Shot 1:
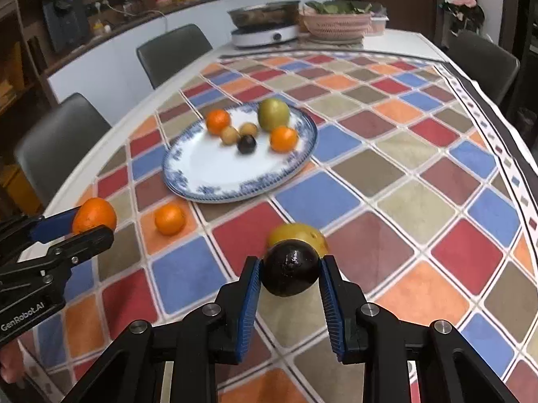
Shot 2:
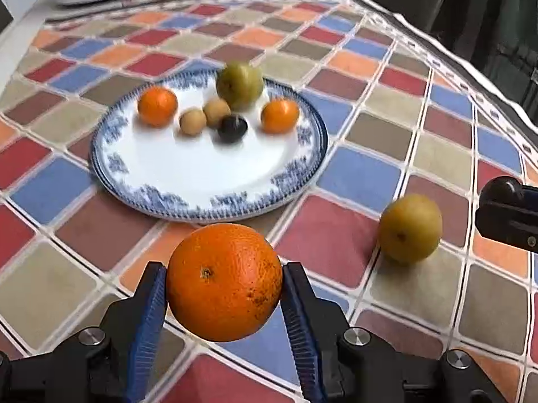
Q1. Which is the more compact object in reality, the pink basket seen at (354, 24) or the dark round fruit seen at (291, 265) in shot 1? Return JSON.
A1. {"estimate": "dark round fruit"}

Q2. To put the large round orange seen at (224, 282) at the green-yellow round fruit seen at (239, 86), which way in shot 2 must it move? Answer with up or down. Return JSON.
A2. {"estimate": "up"}

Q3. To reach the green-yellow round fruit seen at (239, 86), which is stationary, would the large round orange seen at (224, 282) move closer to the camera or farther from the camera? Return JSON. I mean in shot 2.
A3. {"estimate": "farther"}

